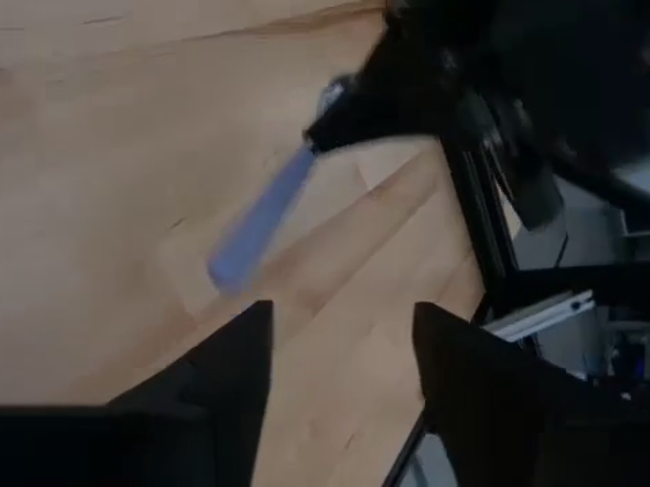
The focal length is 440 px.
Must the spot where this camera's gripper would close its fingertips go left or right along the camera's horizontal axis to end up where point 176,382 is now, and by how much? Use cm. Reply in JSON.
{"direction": "left", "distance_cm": 2.8}

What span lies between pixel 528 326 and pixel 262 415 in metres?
0.451

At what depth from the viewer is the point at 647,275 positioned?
1.425 feet

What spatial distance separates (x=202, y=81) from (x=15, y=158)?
4.33 inches

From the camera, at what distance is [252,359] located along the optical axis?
7.7 centimetres

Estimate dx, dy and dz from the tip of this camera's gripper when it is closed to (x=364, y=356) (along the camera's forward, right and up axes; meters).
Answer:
(0.230, 0.024, -0.067)

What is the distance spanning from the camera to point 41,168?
17.8cm

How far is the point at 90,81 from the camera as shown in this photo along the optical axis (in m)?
0.198

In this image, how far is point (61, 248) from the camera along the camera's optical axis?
18.1cm

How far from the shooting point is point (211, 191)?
0.802 ft

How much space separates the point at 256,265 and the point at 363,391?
139 mm

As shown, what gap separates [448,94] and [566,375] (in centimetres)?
15.2

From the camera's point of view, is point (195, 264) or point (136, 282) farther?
point (195, 264)

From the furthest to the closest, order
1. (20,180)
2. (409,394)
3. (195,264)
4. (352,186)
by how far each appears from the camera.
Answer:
(409,394)
(352,186)
(195,264)
(20,180)

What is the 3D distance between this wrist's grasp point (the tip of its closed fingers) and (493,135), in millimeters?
138

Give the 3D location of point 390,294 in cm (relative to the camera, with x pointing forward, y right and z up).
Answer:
(37.7, 5.6, -4.3)

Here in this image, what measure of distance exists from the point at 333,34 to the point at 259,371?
1.082 feet

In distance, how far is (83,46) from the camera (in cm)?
19.7

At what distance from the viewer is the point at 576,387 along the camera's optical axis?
66 millimetres

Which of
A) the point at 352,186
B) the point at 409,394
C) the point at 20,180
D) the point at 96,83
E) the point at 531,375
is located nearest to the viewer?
the point at 531,375

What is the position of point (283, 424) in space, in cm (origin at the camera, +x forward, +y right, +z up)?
(26.7, -2.6, -11.1)

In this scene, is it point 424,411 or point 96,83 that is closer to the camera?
point 96,83

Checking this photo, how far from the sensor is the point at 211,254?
240 millimetres

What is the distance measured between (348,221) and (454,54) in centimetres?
17.1

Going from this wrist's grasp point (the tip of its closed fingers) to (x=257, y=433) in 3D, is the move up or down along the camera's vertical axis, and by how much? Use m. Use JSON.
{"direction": "down", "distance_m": 0.019}

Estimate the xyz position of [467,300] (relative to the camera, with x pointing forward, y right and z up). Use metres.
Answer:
(0.503, 0.162, -0.066)

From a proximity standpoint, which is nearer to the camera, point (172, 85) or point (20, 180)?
point (20, 180)
